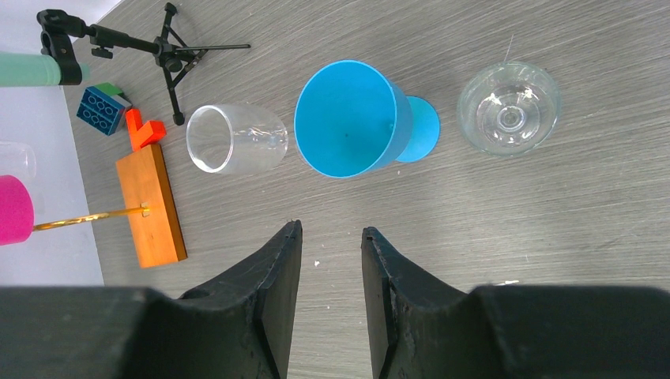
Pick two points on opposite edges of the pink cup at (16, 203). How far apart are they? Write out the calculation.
True span ≈ 7.7 cm
Edge pixels: (16, 178), (16, 242)
Span in pixels = 242 - 178 = 64 px
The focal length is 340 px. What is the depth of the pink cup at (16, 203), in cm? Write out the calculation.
Depth = focal length × true span / span in pixels = 340 × 7.7 / 64 = 40.9 cm
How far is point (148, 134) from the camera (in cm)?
58.5
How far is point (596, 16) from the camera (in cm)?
29.9
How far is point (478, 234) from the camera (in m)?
0.36
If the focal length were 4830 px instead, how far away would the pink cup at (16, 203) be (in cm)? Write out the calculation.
Depth = focal length × true span / span in pixels = 4830 × 7.7 / 64 = 581.1 cm
